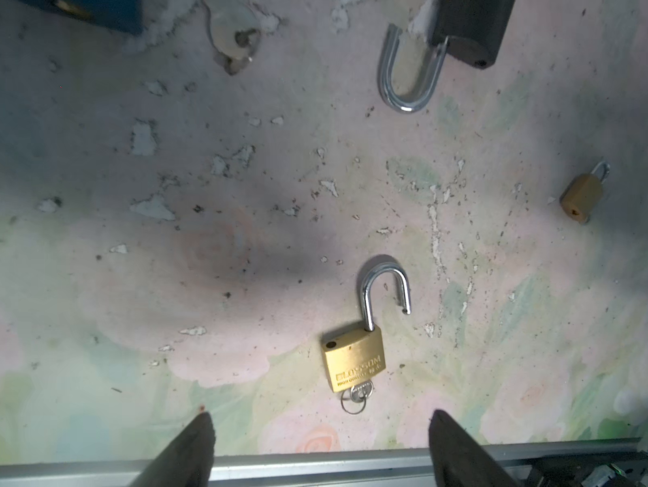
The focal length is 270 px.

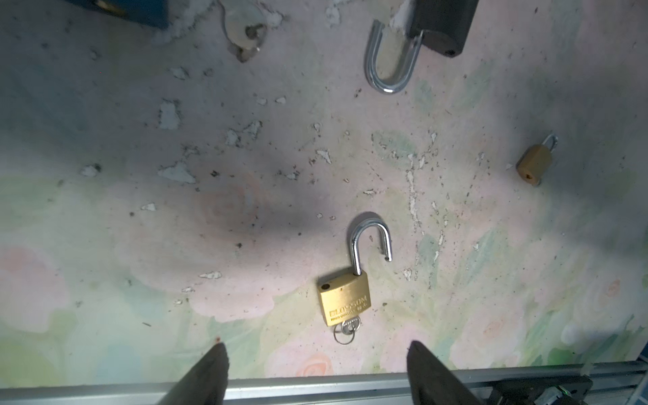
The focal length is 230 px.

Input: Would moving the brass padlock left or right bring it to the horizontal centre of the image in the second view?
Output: Left
